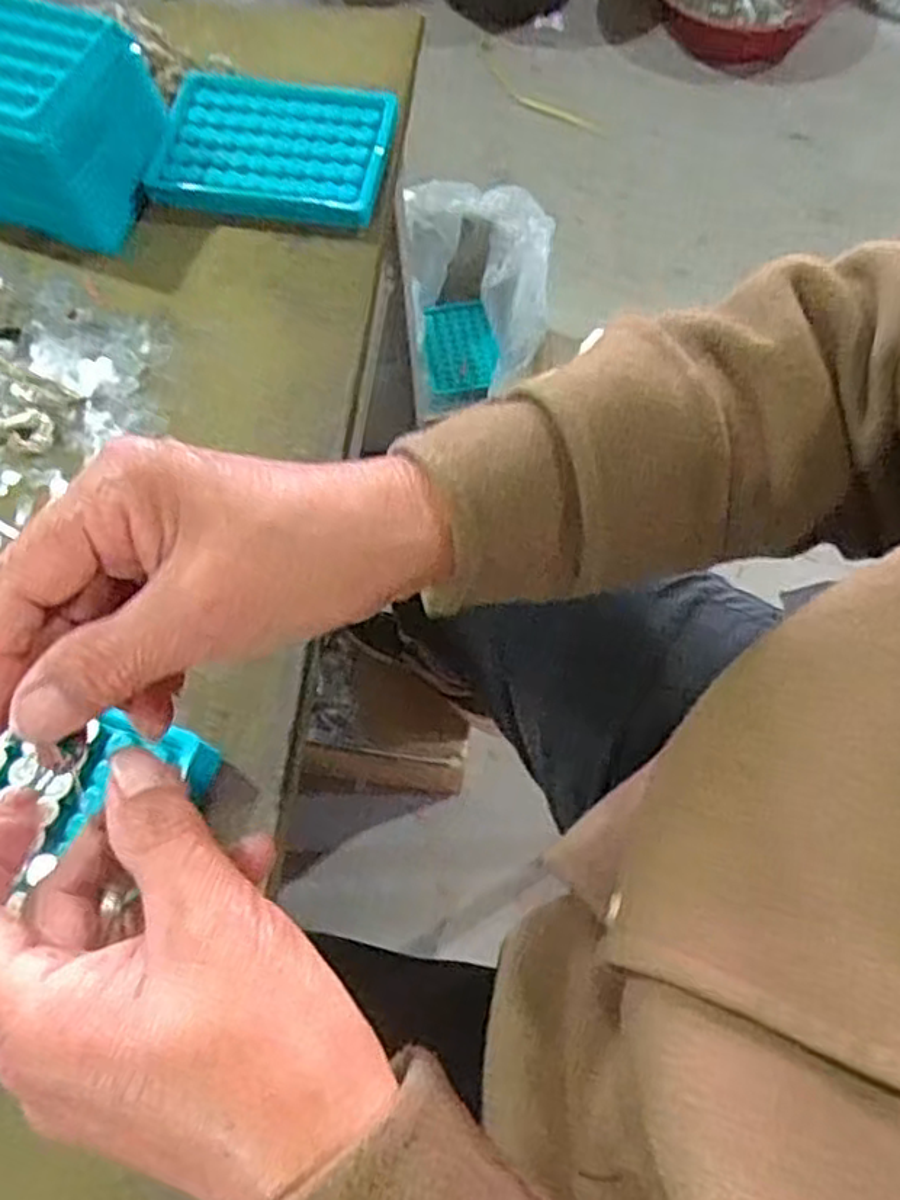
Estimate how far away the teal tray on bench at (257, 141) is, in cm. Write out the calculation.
Opposite edges: (165, 138), (388, 164)
Physical span ≈ 13.3 cm
Span in pixels = √((388 - 165)² + (164 - 138)²) = 225 px
Focal length ≈ 860 px
Distance = focal length · physical span / span in pixels = 860 · 13.3 / 225 = 50.8 cm
